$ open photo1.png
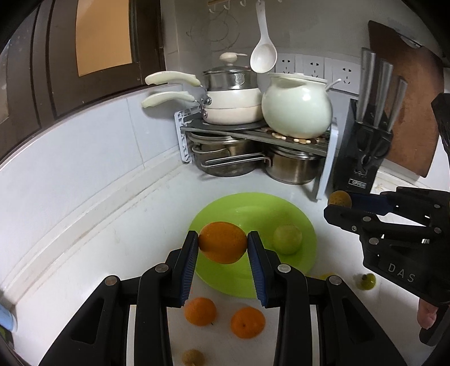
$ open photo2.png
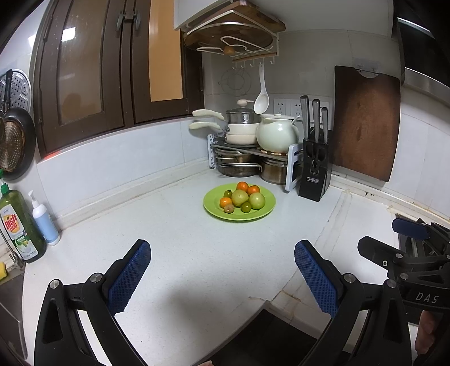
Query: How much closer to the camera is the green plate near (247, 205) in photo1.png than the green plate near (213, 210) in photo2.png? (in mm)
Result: 133 millimeters
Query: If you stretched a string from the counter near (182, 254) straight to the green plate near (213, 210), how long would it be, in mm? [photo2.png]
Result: 163 millimeters
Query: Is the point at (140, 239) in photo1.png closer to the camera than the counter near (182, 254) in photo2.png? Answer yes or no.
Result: yes
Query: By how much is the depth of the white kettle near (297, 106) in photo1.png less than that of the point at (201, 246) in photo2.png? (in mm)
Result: 102 millimeters
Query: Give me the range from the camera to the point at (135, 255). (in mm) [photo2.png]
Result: 84 millimeters
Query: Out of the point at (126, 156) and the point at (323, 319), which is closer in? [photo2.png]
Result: the point at (323, 319)
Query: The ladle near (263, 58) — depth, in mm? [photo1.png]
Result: 332 millimeters
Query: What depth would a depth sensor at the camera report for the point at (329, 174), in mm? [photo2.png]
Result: 533 millimeters
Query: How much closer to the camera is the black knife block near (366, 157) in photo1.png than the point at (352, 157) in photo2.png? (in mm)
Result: 264 millimeters
